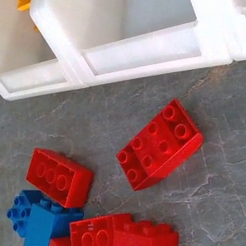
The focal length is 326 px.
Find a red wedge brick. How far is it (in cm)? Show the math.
Position in the image: (160, 145)
Edge pixels: (142, 129), (176, 167)
Size in the image = sqrt((176 - 142)**2 + (167 - 129)**2) = 51 px
Actual size ~ 3.5 cm
Depth = focal length * actual size / size in the image = 326 * 3.5 / 51 = 22.4 cm
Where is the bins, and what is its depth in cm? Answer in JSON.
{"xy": [141, 57], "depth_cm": 21.6}
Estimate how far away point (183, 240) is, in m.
0.22
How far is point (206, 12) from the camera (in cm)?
17.1
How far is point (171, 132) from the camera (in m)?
0.21
